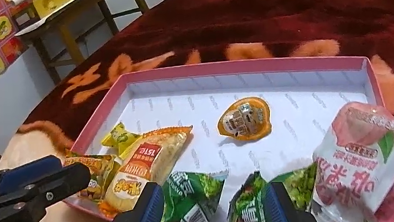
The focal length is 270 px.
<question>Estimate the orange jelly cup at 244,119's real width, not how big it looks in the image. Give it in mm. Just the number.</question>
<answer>45</answer>
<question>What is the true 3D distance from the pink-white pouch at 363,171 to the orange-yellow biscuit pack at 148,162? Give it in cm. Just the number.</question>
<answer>16.2</answer>
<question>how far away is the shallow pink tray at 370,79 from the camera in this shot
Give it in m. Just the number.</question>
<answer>0.208</answer>
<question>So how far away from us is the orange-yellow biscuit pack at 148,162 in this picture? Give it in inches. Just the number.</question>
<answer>8.5</answer>
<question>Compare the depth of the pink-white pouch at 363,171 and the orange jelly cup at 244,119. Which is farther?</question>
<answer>orange jelly cup</answer>
